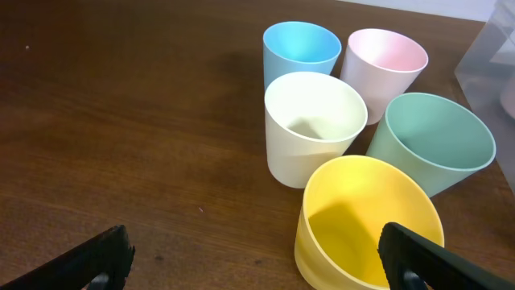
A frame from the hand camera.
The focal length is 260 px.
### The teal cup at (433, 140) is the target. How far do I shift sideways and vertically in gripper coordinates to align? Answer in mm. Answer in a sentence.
The in-plane displacement from the gripper axis to the teal cup at (433, 140) amounts to 156 millimetres to the right and 25 millimetres down.

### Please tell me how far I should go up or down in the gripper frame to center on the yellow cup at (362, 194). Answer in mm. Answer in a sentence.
The up/down move of the end effector in its own frame that lines it up with the yellow cup at (362, 194) is 40 millimetres down.

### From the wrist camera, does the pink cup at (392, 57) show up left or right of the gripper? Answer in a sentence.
To bring the tool in line with the pink cup at (392, 57), nudge it right.

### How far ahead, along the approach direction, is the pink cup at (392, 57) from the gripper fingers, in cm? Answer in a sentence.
In the gripper's forward direction, the gap from the tips to the pink cup at (392, 57) measures 22.5 centimetres.

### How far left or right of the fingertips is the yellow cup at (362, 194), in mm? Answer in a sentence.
With respect to the gripper tips, the lateral displacement of the yellow cup at (362, 194) is 74 millimetres to the right.

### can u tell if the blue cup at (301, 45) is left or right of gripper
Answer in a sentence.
Relative to the gripper, the blue cup at (301, 45) is on the right.

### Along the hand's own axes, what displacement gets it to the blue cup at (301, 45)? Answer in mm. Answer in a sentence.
The hand-frame displacement from the fingertips to the blue cup at (301, 45) is 47 millimetres to the right, 45 millimetres up and 233 millimetres forward.

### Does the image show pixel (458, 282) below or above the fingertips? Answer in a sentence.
In the image, pixel (458, 282) is below the fingertips.

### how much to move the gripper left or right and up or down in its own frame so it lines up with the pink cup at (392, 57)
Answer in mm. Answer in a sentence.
To center the pink cup at (392, 57) on the tool axis, the gripper moves 146 millimetres to the right and 34 millimetres up.

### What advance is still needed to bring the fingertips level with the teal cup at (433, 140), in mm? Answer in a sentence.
The forward distance from the fingertips along the gripper's axis to the teal cup at (433, 140) is 138 millimetres.

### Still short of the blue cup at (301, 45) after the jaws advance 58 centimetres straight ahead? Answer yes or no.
No.

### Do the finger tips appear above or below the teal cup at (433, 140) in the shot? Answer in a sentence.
In the shot, the finger tips are below the teal cup at (433, 140).

